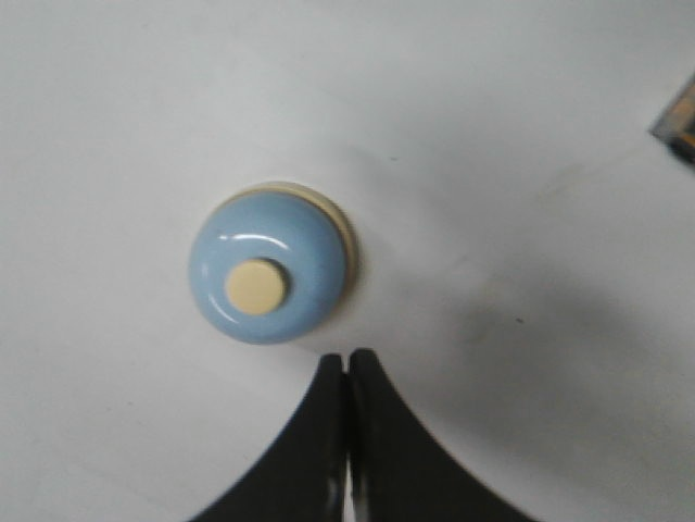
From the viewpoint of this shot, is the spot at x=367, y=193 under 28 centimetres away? Yes.
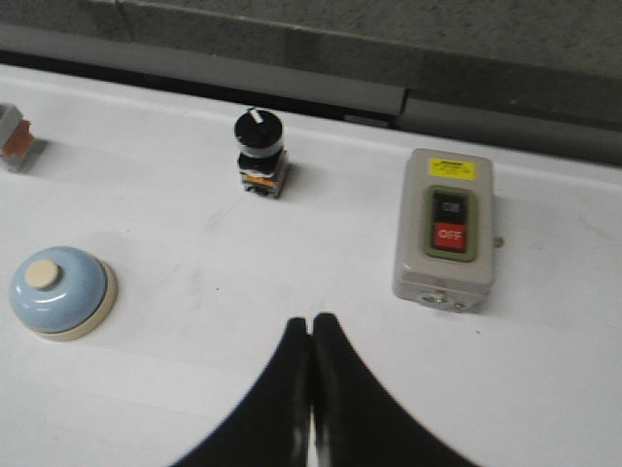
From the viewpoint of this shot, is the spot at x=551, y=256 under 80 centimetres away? Yes.
